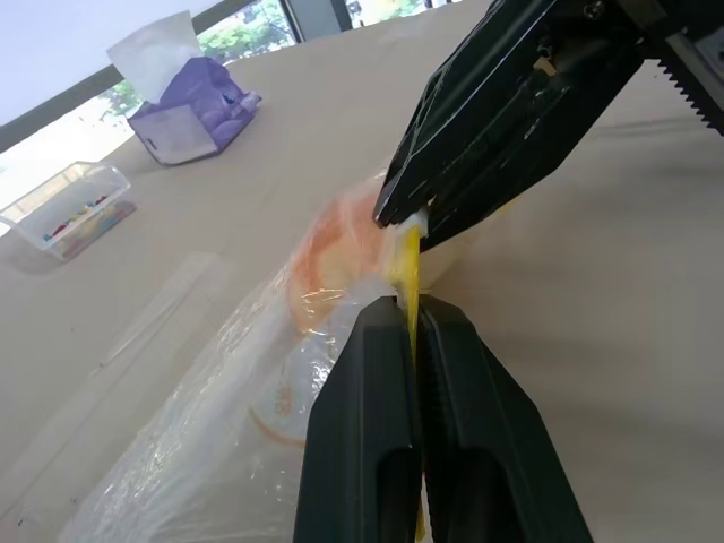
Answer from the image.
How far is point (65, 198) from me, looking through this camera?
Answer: About 43.0cm from the camera.
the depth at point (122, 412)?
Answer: Depth: 23.3cm.
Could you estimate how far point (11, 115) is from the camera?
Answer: 62.5cm.
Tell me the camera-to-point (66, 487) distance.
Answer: Approximately 21.0cm.
